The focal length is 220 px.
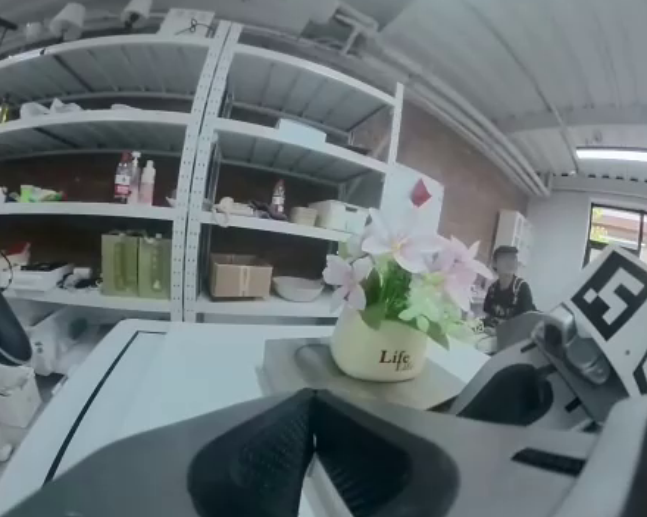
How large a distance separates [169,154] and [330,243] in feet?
4.345

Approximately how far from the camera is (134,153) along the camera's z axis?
2.586 ft

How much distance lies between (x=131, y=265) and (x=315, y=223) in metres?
0.940

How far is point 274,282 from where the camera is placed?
1.217 meters

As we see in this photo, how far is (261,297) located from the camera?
1159 mm

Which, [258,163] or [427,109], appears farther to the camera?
[427,109]

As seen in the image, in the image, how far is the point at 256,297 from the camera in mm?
1145

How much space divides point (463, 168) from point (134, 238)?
10.424 feet

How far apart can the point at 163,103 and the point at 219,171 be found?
0.649m

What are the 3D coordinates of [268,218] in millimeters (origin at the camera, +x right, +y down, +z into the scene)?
(-273, -206, 1089)

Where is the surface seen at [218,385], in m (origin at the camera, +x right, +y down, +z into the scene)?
(-0.135, 0.163, 0.239)

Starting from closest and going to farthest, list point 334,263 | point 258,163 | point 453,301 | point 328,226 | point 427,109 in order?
1. point 453,301
2. point 334,263
3. point 328,226
4. point 258,163
5. point 427,109

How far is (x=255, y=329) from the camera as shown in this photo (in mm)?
419

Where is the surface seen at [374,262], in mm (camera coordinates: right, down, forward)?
(49, 3, 212)

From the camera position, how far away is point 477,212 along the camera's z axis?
2.625m

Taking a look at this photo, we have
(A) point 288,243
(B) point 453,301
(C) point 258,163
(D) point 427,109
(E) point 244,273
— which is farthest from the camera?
(D) point 427,109

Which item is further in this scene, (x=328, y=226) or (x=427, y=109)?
(x=427, y=109)

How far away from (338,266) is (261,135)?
3.076 feet

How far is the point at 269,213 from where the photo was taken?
3.574 ft

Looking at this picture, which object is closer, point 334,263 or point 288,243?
point 334,263

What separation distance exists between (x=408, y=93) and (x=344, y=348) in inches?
94.44

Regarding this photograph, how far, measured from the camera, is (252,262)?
1245 millimetres

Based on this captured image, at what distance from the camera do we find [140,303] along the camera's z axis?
0.798 meters
